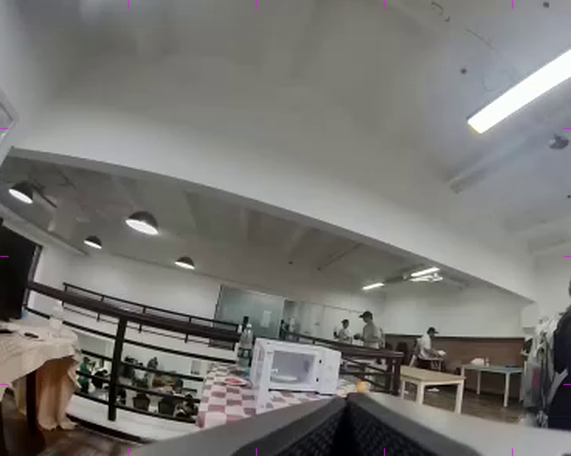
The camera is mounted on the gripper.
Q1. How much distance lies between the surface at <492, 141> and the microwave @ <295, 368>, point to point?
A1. Roughly 3.32 m

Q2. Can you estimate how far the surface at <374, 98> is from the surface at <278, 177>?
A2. Roughly 1.46 m

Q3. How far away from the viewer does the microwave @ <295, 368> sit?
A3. Roughly 1.27 m

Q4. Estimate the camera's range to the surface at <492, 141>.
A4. Roughly 2.20 m

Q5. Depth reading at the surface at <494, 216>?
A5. Roughly 3.04 m

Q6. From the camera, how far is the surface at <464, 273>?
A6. Roughly 2.45 m

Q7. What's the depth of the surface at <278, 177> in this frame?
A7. Roughly 2.29 m

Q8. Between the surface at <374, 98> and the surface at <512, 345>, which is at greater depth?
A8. The surface at <512, 345>

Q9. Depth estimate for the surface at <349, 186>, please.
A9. Roughly 2.46 m

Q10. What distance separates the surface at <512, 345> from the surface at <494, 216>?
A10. Roughly 2.92 m

